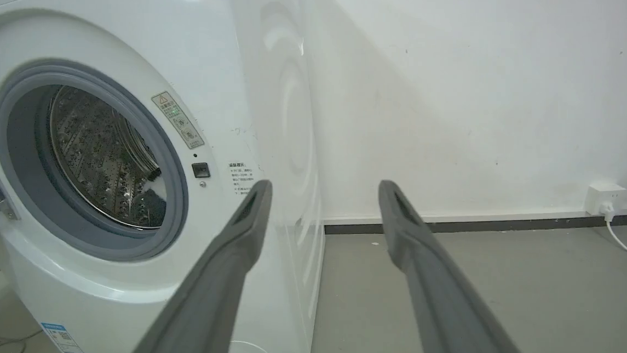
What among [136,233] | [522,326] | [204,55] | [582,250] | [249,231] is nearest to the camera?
[249,231]

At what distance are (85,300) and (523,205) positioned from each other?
3.983 feet

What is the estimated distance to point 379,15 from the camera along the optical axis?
0.708m

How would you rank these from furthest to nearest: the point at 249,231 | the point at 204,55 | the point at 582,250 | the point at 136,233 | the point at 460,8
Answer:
the point at 582,250
the point at 460,8
the point at 136,233
the point at 204,55
the point at 249,231

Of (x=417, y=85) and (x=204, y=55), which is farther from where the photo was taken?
(x=417, y=85)

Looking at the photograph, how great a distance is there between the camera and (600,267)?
71.9 cm

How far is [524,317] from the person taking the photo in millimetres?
626

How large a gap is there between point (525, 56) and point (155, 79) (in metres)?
0.885

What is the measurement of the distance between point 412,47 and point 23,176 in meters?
0.901

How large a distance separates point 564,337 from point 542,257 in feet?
0.915

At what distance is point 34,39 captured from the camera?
34.3cm

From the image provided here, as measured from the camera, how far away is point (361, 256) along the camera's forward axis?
88.3 centimetres

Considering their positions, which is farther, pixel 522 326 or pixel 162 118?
pixel 522 326

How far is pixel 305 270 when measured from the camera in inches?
23.50

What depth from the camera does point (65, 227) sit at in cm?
49.3

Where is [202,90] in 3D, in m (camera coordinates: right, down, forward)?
(-0.133, -0.104, 0.323)

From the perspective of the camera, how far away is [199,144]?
374mm

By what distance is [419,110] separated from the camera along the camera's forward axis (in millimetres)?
794

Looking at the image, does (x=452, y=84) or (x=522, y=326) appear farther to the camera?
(x=452, y=84)

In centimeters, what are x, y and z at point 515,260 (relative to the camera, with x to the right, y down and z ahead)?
(61.0, 25.5, 78.9)

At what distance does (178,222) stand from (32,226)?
1.045 feet

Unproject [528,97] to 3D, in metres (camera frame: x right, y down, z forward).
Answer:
(0.617, -0.228, 0.741)

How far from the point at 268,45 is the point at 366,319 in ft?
2.150
